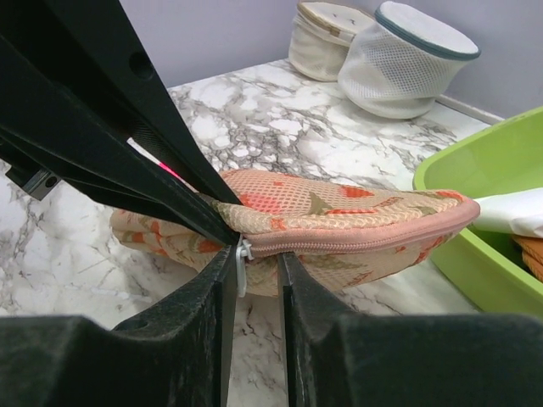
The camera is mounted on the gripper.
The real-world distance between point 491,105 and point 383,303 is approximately 437 mm.
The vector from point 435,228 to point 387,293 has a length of 195 mm.
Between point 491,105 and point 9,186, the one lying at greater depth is point 491,105.
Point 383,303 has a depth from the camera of 313 mm.
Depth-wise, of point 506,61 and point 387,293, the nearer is point 387,293.
